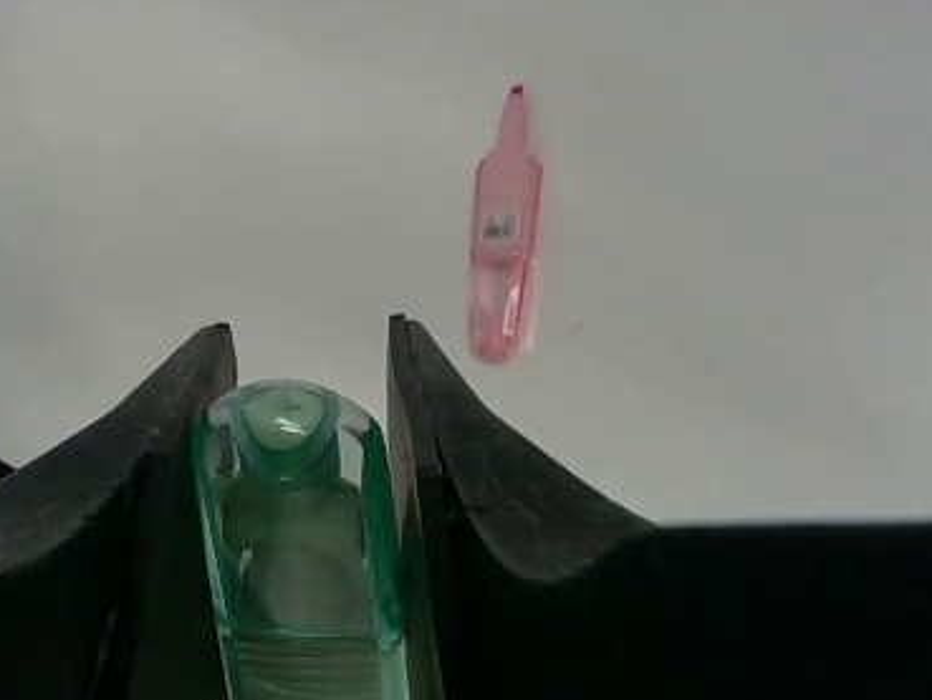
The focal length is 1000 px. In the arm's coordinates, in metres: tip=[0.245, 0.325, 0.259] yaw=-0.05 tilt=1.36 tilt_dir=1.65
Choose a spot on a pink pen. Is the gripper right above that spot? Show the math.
Pink pen: at (506, 175)
Going straight down, the gripper lands at: (682, 542)
Error right in the image ≈ -0.046 m
Error up in the image ≈ 0.146 m
Image right, in the arm's axes = (cos(yaw), sin(yaw)) = (cos(-0.05), sin(-0.05)) = (0.999, -0.050)
Image up, in the arm's axes = (-sin(yaw), cos(yaw)) = (0.050, 0.999)
Move = error right · image right + error up · image up = -0.046 · (0.999, -0.050) + 0.146 · (0.050, 0.999) = (-0.039, 0.148) m
Goal = tip + move = (0.245, 0.325) + (-0.039, 0.148) = (0.206, 0.473) m
Distance to move = √((-0.039)² + 0.148²) = 0.153 m
Lined up (within 0.02 m)? 0.153 ≥ 0.02, so no
